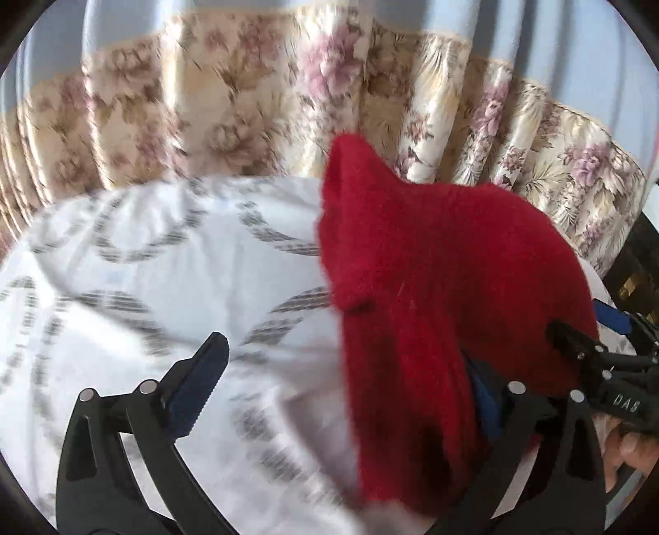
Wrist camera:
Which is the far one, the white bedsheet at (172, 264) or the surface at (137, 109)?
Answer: surface at (137, 109)
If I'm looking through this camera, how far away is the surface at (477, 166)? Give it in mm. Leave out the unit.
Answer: 409
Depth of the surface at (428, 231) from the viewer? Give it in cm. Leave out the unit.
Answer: 12.3
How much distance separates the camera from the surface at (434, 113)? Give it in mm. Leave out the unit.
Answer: 338
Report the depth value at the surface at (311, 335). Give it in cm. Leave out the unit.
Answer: 16.9
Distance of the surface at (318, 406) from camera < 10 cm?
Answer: no
